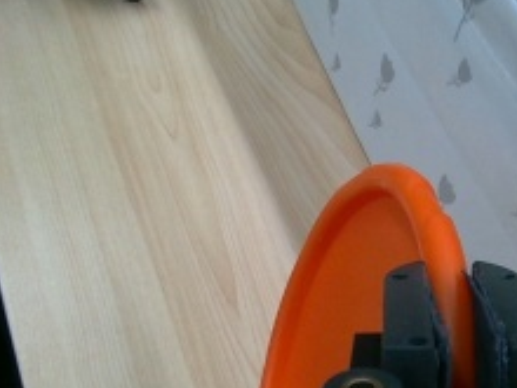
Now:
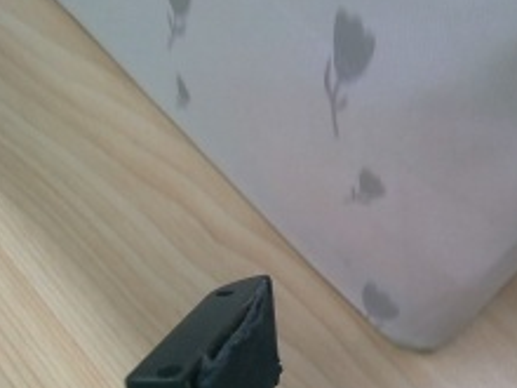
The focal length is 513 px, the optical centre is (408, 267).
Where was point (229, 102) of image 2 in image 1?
hidden
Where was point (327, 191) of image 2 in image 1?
hidden
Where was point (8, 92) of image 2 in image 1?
[314, 192]
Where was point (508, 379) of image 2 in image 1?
out of view
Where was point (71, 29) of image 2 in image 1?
[356, 147]
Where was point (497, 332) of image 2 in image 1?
out of view
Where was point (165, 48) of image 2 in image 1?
hidden
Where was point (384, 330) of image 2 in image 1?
out of view
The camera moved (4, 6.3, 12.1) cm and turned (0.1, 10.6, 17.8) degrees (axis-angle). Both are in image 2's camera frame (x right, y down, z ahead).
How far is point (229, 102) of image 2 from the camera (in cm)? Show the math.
Same point in image 1: hidden, so can't triangulate
Estimated depth ≈ 20.6 cm
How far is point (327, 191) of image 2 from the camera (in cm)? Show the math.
Same point in image 1: hidden, so can't triangulate
Estimated depth ≈ 19.1 cm
